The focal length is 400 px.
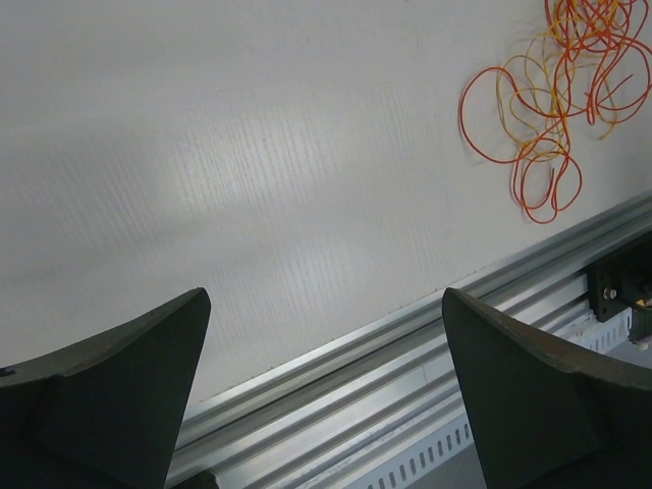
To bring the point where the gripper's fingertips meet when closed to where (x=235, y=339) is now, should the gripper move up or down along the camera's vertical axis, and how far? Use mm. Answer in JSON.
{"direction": "down", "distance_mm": 43}

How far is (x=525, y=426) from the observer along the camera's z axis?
8.6cm

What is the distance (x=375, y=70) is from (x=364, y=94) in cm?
1.9

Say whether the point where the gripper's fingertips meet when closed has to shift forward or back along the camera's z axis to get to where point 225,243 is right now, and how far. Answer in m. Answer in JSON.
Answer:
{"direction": "forward", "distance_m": 0.114}

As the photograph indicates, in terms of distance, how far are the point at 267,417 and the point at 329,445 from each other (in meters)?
0.061

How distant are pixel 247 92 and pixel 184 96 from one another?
0.038 metres

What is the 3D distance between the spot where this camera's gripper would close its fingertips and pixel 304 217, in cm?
13.9

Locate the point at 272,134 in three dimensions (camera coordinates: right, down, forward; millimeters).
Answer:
(-28, -79, 262)

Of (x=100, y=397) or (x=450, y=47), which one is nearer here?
(x=100, y=397)

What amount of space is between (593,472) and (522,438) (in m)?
0.023

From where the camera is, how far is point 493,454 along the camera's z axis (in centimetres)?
10.3

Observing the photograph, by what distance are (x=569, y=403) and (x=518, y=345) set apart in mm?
20

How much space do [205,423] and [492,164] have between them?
1.019 feet

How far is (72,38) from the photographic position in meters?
0.213

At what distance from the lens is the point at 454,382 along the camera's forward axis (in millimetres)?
367

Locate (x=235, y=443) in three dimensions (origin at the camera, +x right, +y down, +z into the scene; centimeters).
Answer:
(-5.7, 13.8, 29.0)

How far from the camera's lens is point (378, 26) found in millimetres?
279

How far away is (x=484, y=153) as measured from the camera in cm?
33.4

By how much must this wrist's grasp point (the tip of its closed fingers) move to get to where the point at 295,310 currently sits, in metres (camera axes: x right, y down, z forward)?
(-0.013, 0.024, 0.143)

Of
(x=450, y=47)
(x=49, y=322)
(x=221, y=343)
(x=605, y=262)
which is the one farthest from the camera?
(x=605, y=262)

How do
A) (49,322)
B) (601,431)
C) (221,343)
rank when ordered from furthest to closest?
(221,343) → (49,322) → (601,431)

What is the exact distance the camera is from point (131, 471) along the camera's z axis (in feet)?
0.310

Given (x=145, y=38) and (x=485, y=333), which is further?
(x=145, y=38)

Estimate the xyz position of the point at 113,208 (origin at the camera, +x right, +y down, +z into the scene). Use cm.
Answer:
(-11.8, -2.7, 23.5)

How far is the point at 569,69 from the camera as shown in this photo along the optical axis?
1.170 ft

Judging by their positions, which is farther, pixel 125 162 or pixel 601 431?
pixel 125 162

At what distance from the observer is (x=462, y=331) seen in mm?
127
